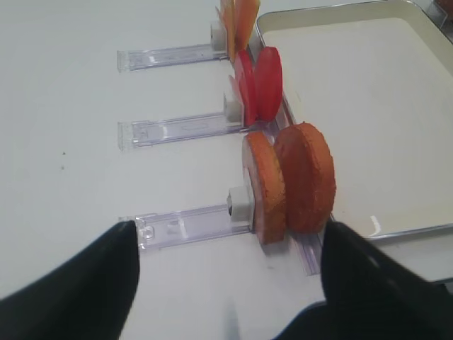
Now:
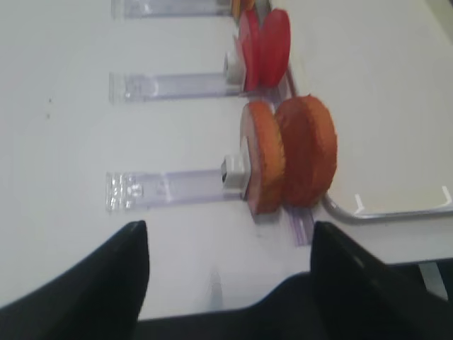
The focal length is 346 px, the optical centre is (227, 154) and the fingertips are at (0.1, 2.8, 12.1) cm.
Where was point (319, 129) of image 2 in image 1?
[314, 152]
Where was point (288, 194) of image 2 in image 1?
[293, 221]
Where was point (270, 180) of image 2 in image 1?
[272, 206]
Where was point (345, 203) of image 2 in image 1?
[355, 227]
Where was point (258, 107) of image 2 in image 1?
[255, 137]
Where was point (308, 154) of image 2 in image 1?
[307, 178]
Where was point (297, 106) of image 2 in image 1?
[293, 134]
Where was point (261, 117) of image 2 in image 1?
[258, 146]
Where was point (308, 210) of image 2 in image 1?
[316, 236]
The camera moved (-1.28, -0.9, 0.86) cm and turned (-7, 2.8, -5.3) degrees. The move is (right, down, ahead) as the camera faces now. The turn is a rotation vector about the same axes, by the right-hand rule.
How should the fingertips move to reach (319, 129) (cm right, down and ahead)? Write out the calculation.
Match in image 1: (314, 152)
Lens distortion: small
Corrected for the turn = (314, 152) rotated by (7, -2.8, 5.3) degrees = (299, 117)
Disparity in x = 299 − 319 = -20 px
Pixels from centre = 299 − 227 = 72 px
Depth = (focal length × move right − pixels from centre × move ahead) / disparity = (346 × (-1.28) − 72 × 0.86) / (-20) = (-442.88 − 61.92) / (-20) = -504.8 / (-20) = 25.2 cm
Right of the camera = (x − centre x) × depth / focal length = (319 − 227) × 25.2 / 346 = 6.7 cm
Down from the camera = (y − centre y) × depth / focal length = (129 − 154) × 25.2 / 346 = -1.8 cm
Offset = (right, down, depth) − fingertips = (6.7, -1.8, 25.2) − (0.1, 2.8, 12.1) = (6.6, -4.6, 13.1) cm
Would closing now pinch that exact spot? no
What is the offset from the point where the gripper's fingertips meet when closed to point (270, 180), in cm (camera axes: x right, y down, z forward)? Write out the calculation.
Match in image 1: (272, 206)
Lens distortion: small
Corrected for the turn = (272, 206) rotated by (7, -2.8, 5.3) degrees = (252, 166)
Disparity in x = 252 − 270 = -18 px
Pixels from centre = 252 − 227 = 25 px
Depth = (focal length × move right − pixels from centre × move ahead) / disparity = (346 × (-1.28) − 25 × 0.86) / (-18) = (-442.88 − 21.5) / (-18) = -464.38 / (-18) = 25.8 cm
Right of the camera = (x − centre x) × depth / focal length = (270 − 227) × 25.8 / 346 = 3.2 cm
Down from the camera = (y − centre y) × depth / focal length = (180 − 154) × 25.8 / 346 = 1.9 cm
Offset = (right, down, depth) − fingertips = (3.2, 1.9, 25.8) − (0.1, 2.8, 12.1) = (3.1, -0.9, 13.7) cm
Would closing now pinch that exact spot? no
